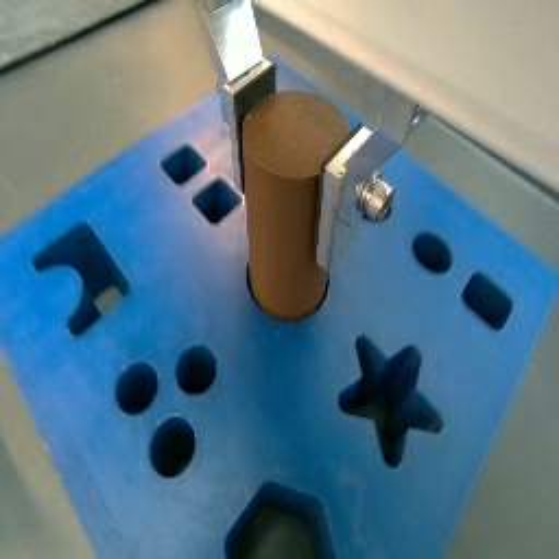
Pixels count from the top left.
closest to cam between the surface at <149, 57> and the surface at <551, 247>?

The surface at <551, 247>

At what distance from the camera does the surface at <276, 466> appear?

138mm

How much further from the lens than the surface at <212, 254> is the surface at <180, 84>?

150mm

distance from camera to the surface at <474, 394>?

155mm

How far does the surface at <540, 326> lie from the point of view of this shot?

172mm

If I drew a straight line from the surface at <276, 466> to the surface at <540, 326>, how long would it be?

145mm

